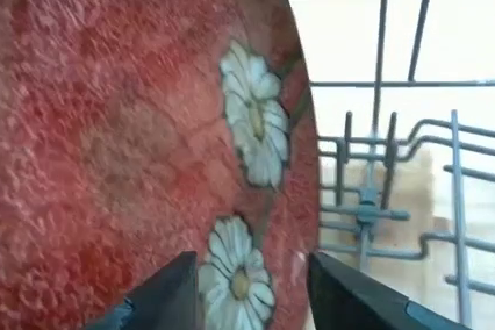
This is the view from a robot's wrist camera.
tcp to the rack located at x=372, y=209 along the approach axis, how far
Use a full sentence. Answer: Measured along the approach axis, the fingertips are short of the rack located at x=372, y=209 by 12.0 cm.
Say whether the arm needs to shift left or right to align with the rack located at x=372, y=209. Use a full sentence. Answer: The side of the gripper that the rack located at x=372, y=209 is on is the right.
